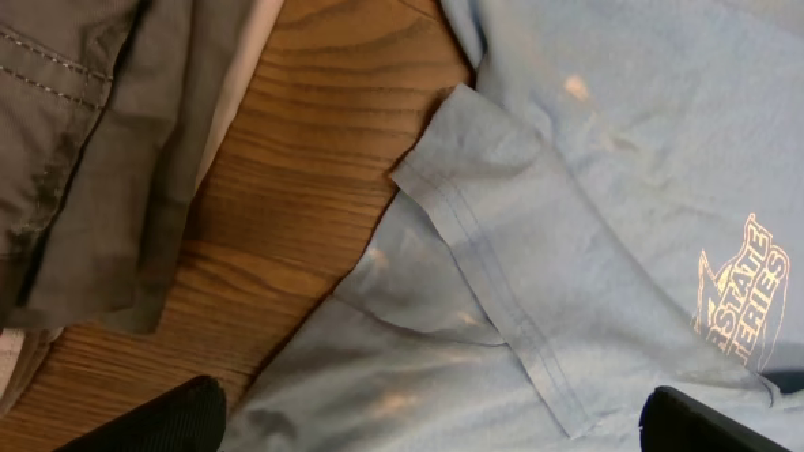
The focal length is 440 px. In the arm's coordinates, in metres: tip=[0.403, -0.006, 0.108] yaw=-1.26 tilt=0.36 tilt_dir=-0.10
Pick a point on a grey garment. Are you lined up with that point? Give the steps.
Grey garment: at (101, 264)
Where the gripper would land: (398, 286)
Error right in the image ≈ -0.093 m
Error up in the image ≈ 0.021 m
Image right, in the arm's axes = (cos(yaw), sin(yaw)) = (cos(-1.26), sin(-1.26)) = (0.306, -0.952)
Image up, in the arm's axes = (-sin(yaw), cos(yaw)) = (0.952, 0.306)
Move = error right × image right + error up × image up = -0.093 × (0.306, -0.952) + 0.021 × (0.952, 0.306) = (-0.008, 0.095) m
Target = tip + move = (0.403, -0.006) + (-0.008, 0.095) = (0.395, 0.089) m
Distance to move = √((-0.008)² + 0.095²) = 0.095 m
Lined up (within 0.02 m)? 0.095 ≥ 0.02, so no
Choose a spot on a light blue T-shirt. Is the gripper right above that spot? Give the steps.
Light blue T-shirt: at (615, 253)
Where the gripper would land: (398, 286)
Error right in the image ≈ 0.108 m
Error up in the image ≈ 0.015 m
Image right, in the arm's axes = (cos(yaw), sin(yaw)) = (cos(-1.26), sin(-1.26)) = (0.306, -0.952)
Image up, in the arm's axes = (-sin(yaw), cos(yaw)) = (0.952, 0.306)
Move = error right × image right + error up × image up = 0.108 × (0.306, -0.952) + 0.015 × (0.952, 0.306) = (0.047, -0.098) m
Target = tip + move = (0.403, -0.006) + (0.047, -0.098) = (0.450, -0.104) m
Distance to move = √(0.047² + (-0.098)²) = 0.109 m
Lined up (within 0.02 m)? 0.109 ≥ 0.02, so no
